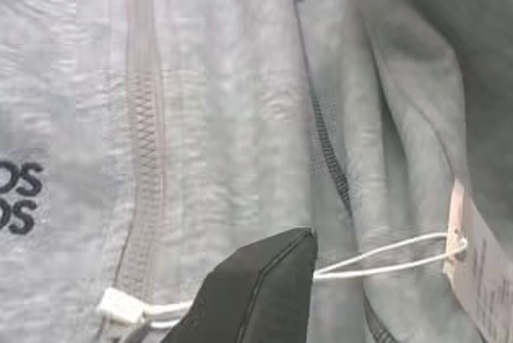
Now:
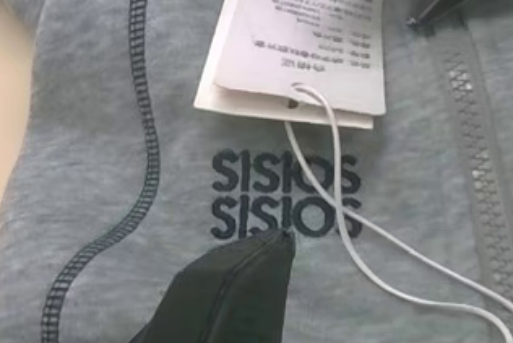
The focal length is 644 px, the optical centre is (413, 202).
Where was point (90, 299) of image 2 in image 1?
out of view
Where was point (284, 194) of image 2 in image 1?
out of view
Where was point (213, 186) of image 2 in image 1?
out of view
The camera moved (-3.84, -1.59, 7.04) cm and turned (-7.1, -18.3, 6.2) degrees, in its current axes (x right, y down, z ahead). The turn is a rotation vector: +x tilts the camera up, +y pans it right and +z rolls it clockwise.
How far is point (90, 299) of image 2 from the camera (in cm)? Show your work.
Match in image 1: out of view, so can't triangulate
Estimated depth ≈ 15.9 cm
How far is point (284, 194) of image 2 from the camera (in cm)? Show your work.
Match in image 1: out of view, so can't triangulate
Estimated depth ≈ 17.8 cm
